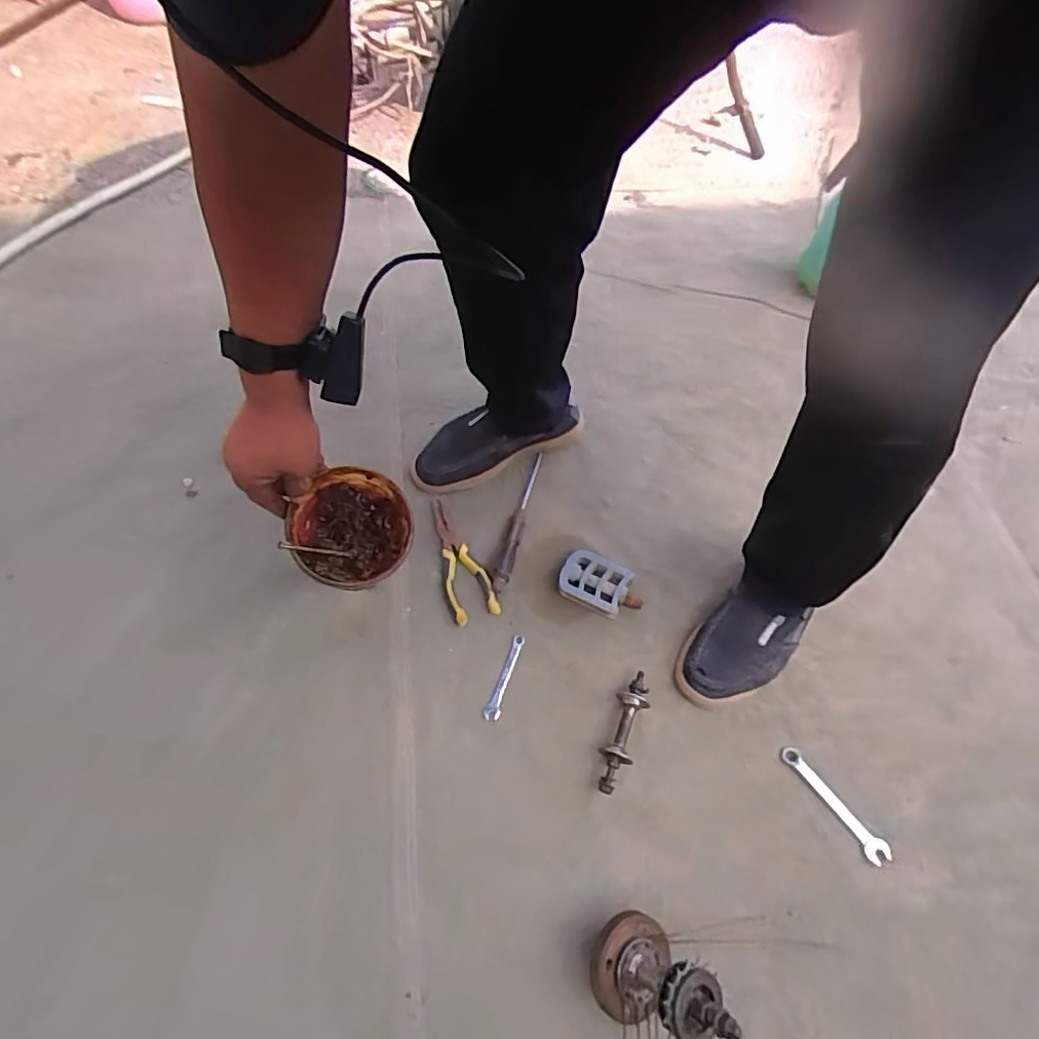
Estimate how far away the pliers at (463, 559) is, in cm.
80.8
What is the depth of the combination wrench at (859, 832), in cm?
67.8
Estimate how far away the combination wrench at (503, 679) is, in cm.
73.2
